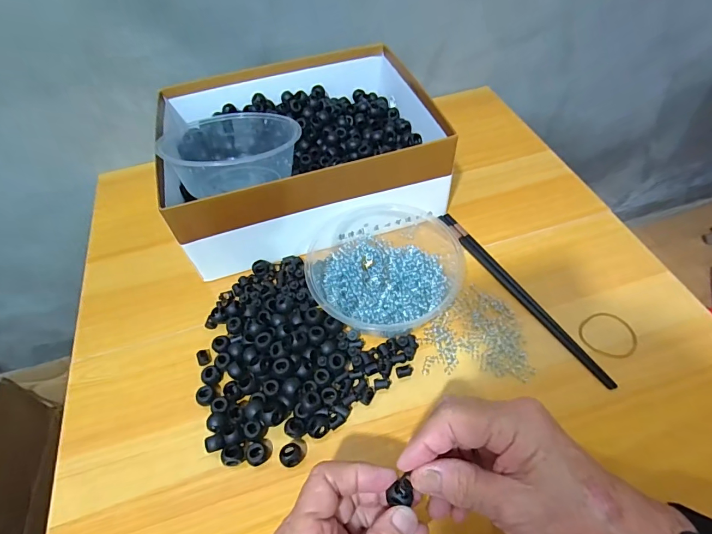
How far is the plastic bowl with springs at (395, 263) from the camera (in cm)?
41.2
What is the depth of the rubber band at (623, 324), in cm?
38.0
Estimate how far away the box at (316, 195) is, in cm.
49.1
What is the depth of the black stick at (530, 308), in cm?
41.0
